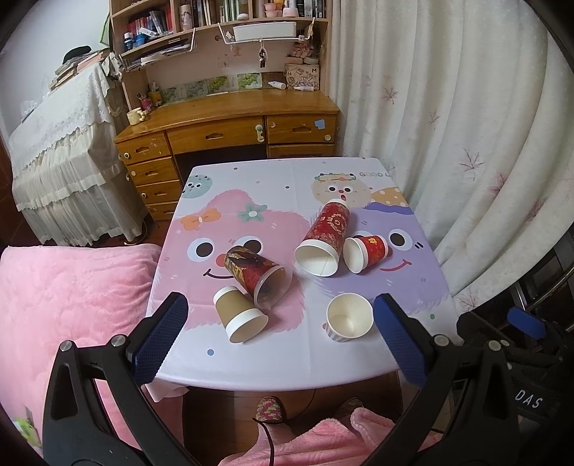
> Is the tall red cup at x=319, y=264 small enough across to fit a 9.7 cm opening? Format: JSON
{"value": true}
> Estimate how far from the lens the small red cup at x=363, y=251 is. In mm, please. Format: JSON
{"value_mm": 422}
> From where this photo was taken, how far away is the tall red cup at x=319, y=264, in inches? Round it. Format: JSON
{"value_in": 18}
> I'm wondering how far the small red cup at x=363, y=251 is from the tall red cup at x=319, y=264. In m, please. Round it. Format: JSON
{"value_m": 0.10}
